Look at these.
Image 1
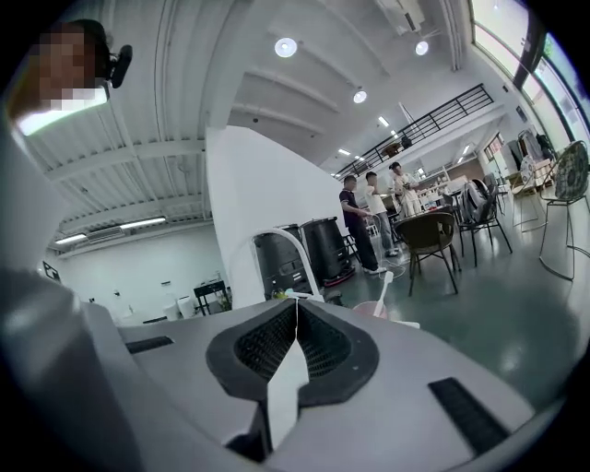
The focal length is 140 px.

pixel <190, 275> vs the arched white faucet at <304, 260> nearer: The arched white faucet at <304, 260>.
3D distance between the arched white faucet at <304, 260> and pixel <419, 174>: 19 ft.
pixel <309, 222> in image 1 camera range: 7 ft.
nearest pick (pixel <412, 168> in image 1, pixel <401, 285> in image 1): Pixel <401, 285> in image 1.
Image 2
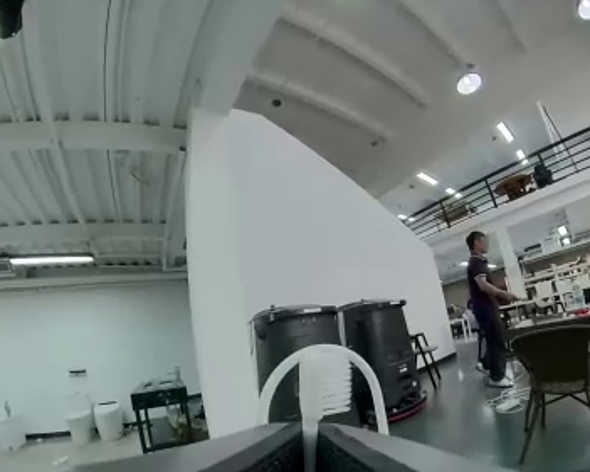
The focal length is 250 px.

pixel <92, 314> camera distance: 11 ft.
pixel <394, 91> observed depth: 17 ft.
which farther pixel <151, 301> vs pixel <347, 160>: Pixel <347, 160>.
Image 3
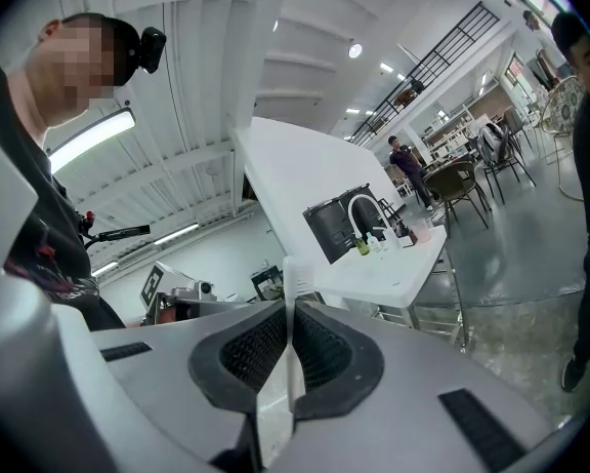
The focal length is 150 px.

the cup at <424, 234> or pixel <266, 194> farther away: Pixel <266, 194>.
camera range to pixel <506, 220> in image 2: 14 ft.
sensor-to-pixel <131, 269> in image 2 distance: 13 ft.
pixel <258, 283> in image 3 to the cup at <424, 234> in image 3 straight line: 8 ft.
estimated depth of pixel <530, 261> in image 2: 12 ft.
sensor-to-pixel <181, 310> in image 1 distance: 9 ft.
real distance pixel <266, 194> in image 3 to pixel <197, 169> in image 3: 5 ft.
